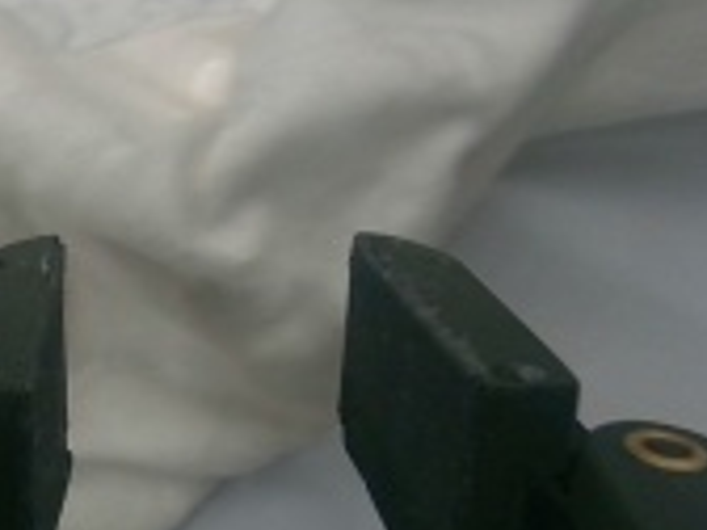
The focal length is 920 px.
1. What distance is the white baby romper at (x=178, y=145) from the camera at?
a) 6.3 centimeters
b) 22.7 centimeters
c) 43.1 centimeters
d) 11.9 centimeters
d) 11.9 centimeters
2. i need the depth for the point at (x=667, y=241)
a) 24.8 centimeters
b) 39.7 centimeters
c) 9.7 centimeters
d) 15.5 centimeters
d) 15.5 centimeters
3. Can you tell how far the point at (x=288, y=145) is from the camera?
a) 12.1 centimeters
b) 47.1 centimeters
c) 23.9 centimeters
a) 12.1 centimeters
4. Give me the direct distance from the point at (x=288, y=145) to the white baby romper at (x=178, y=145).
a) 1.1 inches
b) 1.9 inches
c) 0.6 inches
c) 0.6 inches
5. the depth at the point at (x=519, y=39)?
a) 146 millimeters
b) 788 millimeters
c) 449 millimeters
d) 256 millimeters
a) 146 millimeters
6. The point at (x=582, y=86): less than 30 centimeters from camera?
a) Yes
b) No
a) Yes
